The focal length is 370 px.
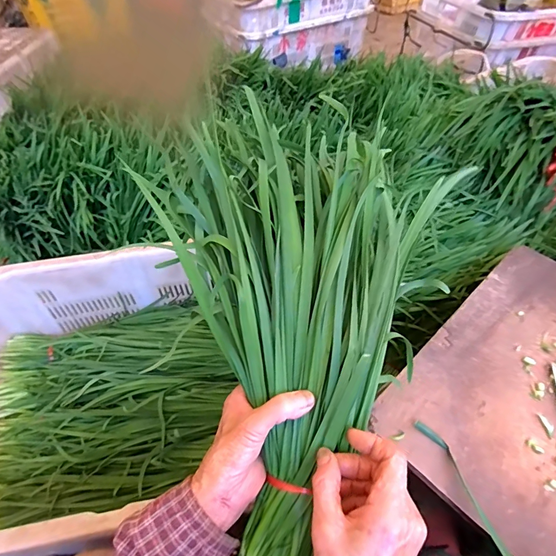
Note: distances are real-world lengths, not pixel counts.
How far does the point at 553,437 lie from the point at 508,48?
1.397 m

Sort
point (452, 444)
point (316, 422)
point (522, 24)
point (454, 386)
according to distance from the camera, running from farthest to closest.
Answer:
point (522, 24) > point (454, 386) > point (452, 444) > point (316, 422)

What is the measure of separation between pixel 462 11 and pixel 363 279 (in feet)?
4.949

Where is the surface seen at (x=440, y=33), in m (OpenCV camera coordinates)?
(0.593, -0.883, 1.434)

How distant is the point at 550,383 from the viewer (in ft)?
1.559

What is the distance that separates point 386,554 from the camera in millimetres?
225

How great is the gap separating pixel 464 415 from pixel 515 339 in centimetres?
14.6

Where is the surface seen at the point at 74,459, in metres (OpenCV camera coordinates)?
(-0.310, 0.278, 0.530)

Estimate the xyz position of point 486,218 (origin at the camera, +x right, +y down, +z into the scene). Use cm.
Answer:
(42.1, -11.5, 76.3)

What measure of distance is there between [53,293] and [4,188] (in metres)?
0.351

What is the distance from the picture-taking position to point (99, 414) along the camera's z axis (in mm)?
579

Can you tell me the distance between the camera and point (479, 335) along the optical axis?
0.520 m

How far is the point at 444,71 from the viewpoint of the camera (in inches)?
43.37

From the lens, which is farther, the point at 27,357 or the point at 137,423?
the point at 27,357

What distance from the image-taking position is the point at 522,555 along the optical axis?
0.364 meters

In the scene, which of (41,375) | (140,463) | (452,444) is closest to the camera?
(452,444)

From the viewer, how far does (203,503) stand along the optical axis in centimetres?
27.5

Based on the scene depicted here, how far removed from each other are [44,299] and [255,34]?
1287 millimetres

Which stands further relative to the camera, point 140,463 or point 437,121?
point 437,121

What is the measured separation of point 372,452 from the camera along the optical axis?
27.4 centimetres

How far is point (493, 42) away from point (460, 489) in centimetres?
143.9

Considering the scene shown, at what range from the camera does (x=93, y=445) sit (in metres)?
0.549

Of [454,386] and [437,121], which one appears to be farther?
[437,121]
